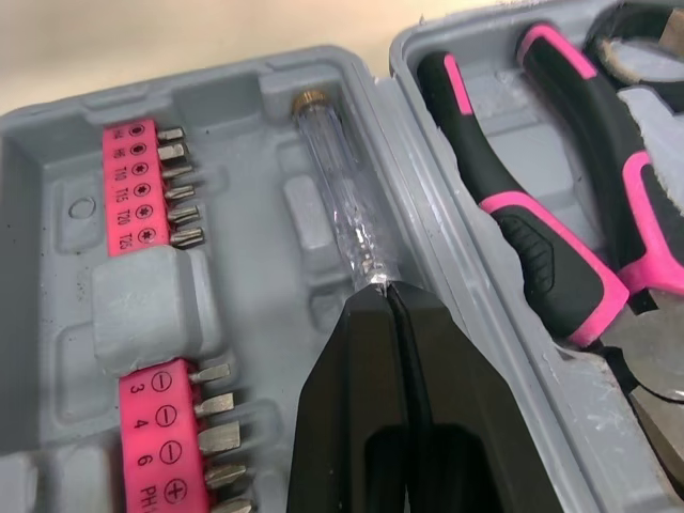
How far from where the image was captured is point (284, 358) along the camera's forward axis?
110 mm

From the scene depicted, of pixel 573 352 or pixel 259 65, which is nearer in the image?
pixel 573 352

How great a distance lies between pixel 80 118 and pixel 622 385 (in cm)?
17.0

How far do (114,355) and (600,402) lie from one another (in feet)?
0.38

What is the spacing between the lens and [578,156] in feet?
0.44

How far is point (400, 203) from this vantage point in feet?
0.39

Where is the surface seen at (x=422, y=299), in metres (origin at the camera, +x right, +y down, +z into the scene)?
(0.017, 0.009, 0.089)

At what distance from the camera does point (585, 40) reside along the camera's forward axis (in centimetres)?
15.5

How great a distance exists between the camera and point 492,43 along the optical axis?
6.08 inches

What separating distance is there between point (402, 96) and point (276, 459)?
0.11m

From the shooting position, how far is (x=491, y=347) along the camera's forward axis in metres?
0.10

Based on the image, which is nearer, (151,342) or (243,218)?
(151,342)

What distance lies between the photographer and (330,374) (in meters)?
0.07

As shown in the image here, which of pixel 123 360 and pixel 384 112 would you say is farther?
pixel 384 112

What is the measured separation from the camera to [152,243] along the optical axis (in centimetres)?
11.4

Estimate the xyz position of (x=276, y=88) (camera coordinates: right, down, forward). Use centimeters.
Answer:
(-2.2, -5.5, 13.5)
